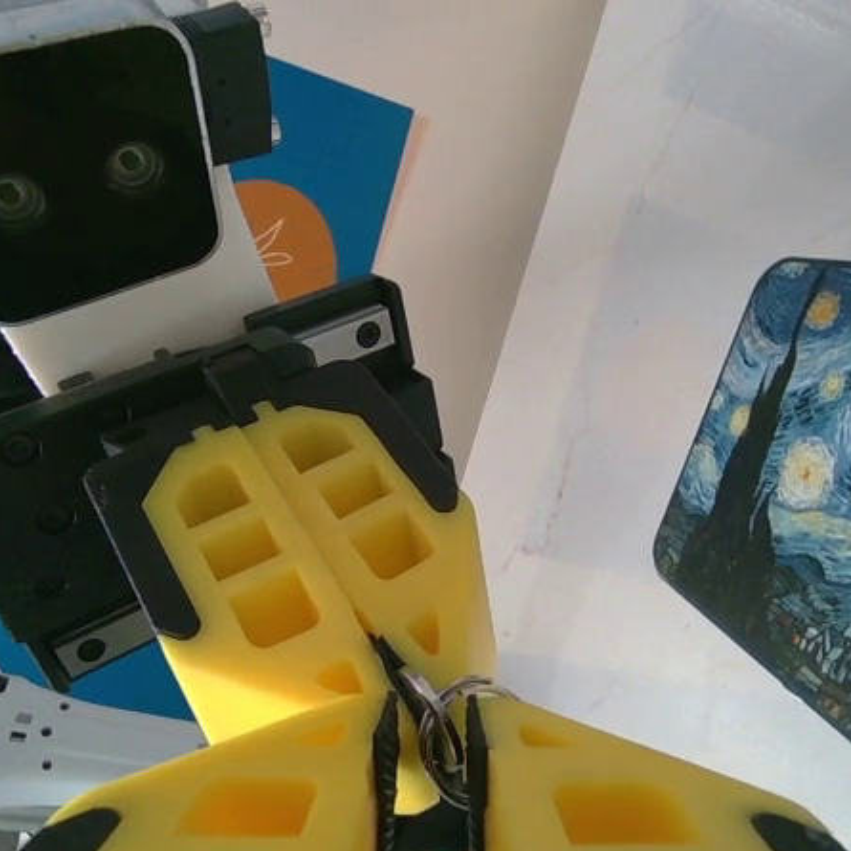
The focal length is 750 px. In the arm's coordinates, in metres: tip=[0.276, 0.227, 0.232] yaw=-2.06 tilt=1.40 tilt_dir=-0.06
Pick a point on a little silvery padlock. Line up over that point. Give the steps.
Little silvery padlock: pixel (435, 735)
Spot straight below the gripper: (431, 728)
Offset right in the image ≈ -0.001 m
Offset up in the image ≈ 0.000 m
Image right, in the arm's axes = (cos(yaw), sin(yaw)) = (cos(-2.06), sin(-2.06)) = (-0.470, -0.883)
Image up, in the arm's axes = (-sin(yaw), cos(yaw)) = (0.883, -0.470)
Move = offset right · image right + offset up · image up = -0.001 · (-0.470, -0.883) + 0.000 · (0.883, -0.470) = (0.000, 0.001) m
New position = tip + move = (0.276, 0.227) + (0.000, 0.001) = (0.276, 0.228) m
Distance to move = √(0.000² + 0.001²) = 0.001 m
Lined up already (within 0.02 m)? 0.001 < 0.02, so yes
